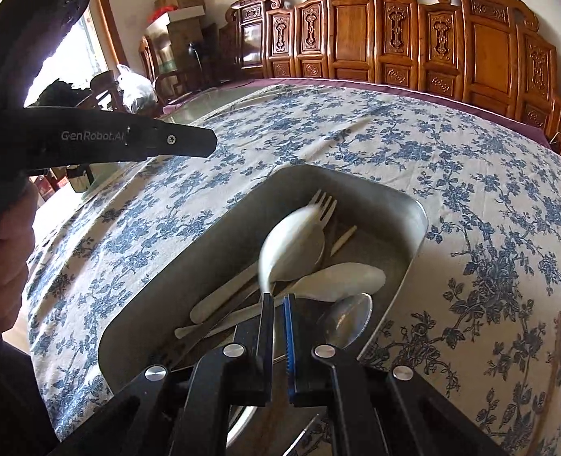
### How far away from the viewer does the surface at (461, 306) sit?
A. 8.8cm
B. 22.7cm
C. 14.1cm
C

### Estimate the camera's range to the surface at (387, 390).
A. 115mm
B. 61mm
B

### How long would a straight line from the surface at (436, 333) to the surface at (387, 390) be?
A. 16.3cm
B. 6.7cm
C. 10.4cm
C

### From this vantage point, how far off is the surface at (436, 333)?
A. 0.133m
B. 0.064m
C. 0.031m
A

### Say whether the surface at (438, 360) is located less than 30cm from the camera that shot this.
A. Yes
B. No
A

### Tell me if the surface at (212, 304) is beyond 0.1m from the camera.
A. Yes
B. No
A

